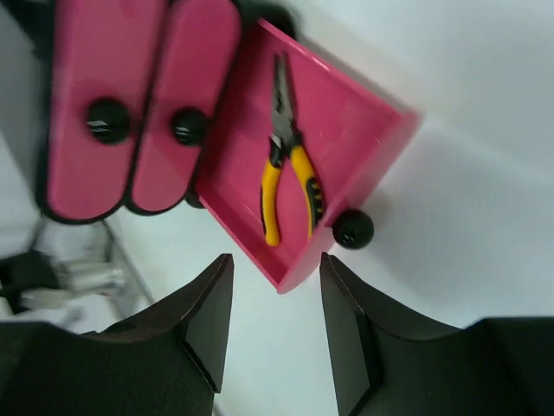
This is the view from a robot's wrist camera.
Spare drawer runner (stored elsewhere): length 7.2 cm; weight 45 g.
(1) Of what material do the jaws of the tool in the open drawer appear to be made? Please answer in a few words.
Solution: Metal, probably steel.
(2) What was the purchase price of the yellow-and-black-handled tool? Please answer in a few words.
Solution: It cannot be determined from the photo.
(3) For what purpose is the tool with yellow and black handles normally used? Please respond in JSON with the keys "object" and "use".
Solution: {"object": "pliers", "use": "gripping, bending and manipulating small items or wire"}
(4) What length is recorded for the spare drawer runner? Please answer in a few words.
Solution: 7.2 cm
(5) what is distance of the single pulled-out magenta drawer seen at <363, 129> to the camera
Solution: Around 24.7 cm.
